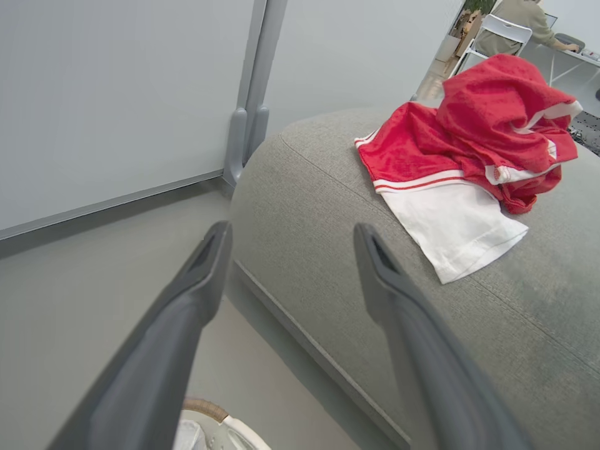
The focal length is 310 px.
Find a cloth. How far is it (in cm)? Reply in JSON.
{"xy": [468, 155], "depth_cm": 33.5}
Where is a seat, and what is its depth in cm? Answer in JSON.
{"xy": [496, 25], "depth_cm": 266.3}
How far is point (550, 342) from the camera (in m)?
0.265
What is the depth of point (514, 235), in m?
0.307
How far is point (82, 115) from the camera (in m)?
0.461
